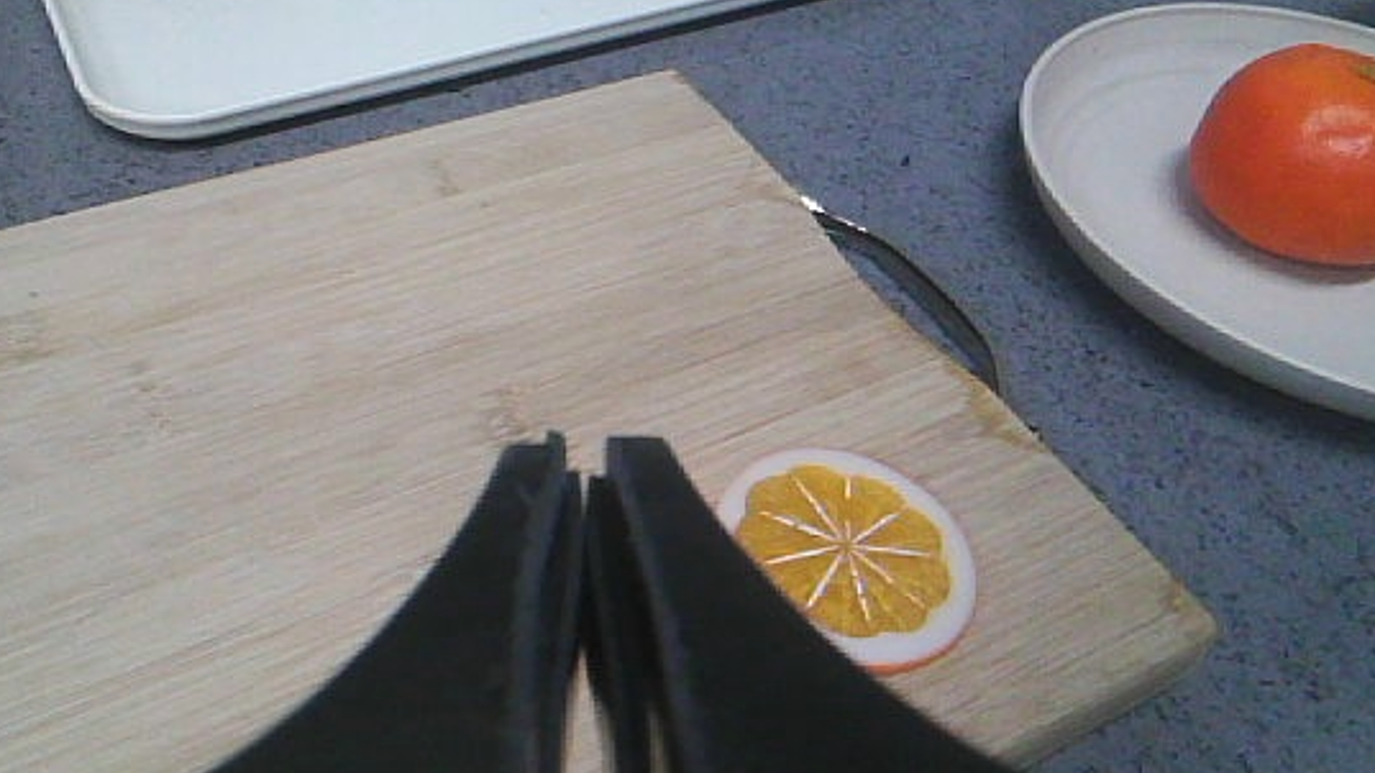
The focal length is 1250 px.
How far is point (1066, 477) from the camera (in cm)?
30.7
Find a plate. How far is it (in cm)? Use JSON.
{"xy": [1112, 103], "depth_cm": 44.6}
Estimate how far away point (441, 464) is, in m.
0.301
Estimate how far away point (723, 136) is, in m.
0.403
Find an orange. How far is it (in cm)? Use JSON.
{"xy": [1294, 147], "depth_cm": 36.4}
